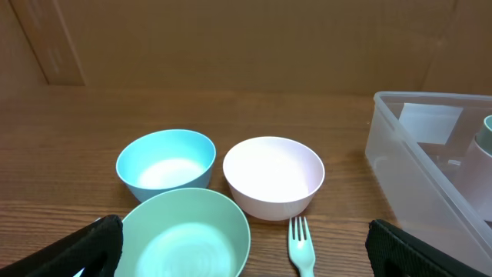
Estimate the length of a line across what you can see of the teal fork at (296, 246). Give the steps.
True size ≈ 2.4 cm
Edges: (288, 246), (313, 246)
Size in the image = 313 - 288 = 25 px
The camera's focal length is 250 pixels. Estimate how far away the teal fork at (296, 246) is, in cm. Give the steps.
Depth = focal length × true size / size in the image = 250 × 2.4 / 25 = 24.0 cm
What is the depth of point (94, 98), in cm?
56.1
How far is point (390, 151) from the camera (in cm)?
29.7
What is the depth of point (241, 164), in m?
0.329
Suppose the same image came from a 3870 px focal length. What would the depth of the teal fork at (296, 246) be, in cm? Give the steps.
Depth = focal length × true size / size in the image = 3870 × 2.4 / 25 = 371.5 cm
